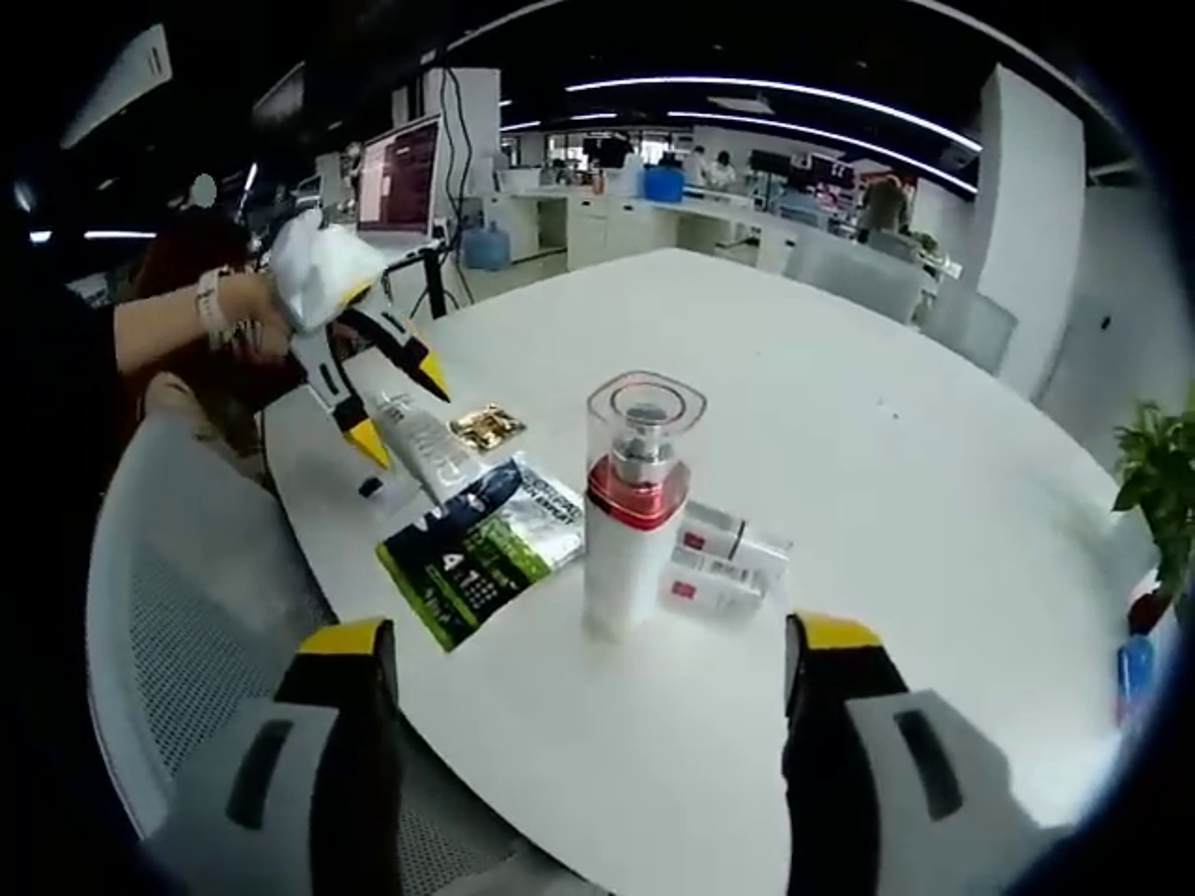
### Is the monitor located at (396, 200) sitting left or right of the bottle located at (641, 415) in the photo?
left

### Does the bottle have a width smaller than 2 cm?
No.

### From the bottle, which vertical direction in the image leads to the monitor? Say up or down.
up

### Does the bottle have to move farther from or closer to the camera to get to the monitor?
farther

